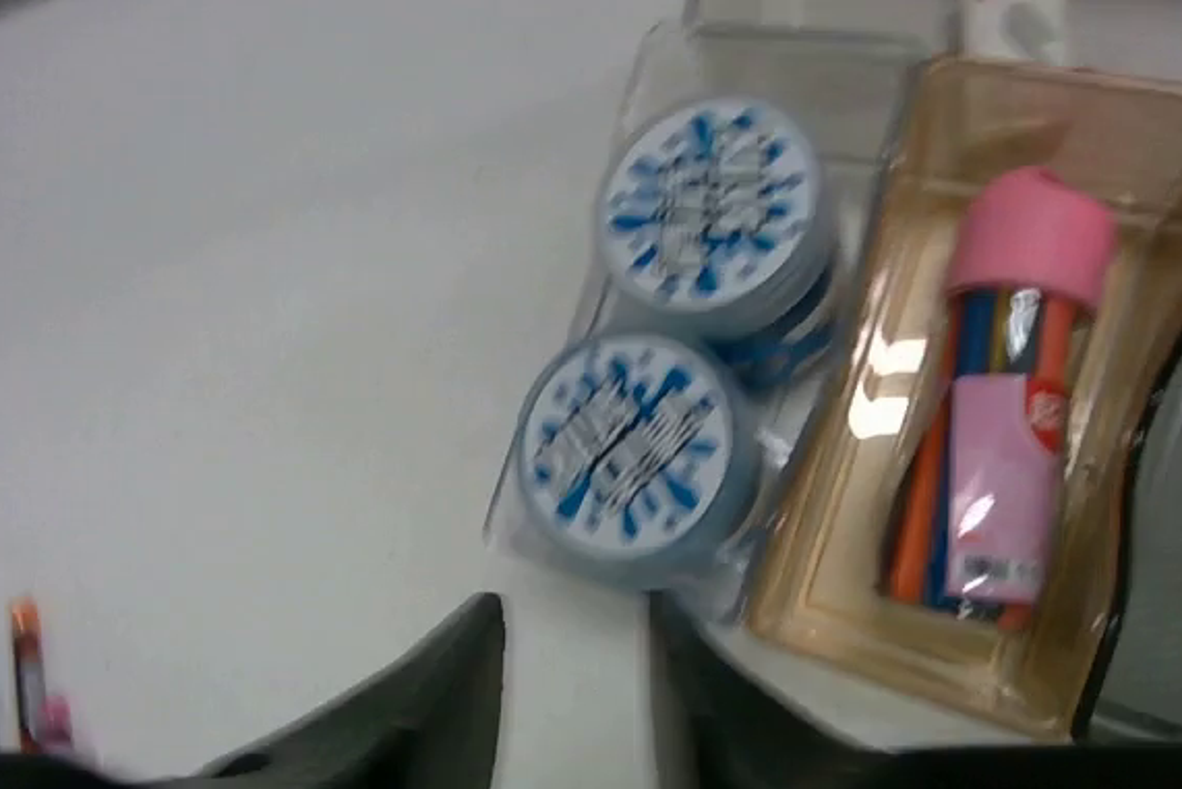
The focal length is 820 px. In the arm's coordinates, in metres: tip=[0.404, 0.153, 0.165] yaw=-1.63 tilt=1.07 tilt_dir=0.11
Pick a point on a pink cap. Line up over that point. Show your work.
Pink cap: pixel (1029, 232)
Going straight down, the gripper lands at: (714, 621)
Gap right in the image ≈ 0.099 m
Gap up in the image ≈ 0.101 m
Image right, in the arm's axes = (cos(yaw), sin(yaw)) = (cos(-1.63), sin(-1.63)) = (-0.059, -0.998)
Image up, in the arm's axes = (-sin(yaw), cos(yaw)) = (0.998, -0.059)
Move = gap right · image right + gap up · image up = 0.099 · (-0.059, -0.998) + 0.101 · (0.998, -0.059) = (0.095, -0.105) m
Target = tip + move = (0.404, 0.153) + (0.095, -0.105) = (0.499, 0.048) m
Length of the move = √(0.095² + (-0.105)²) = 0.142 m
Lined up to begin with (within 0.02 m)? 0.142 ≥ 0.02, so no
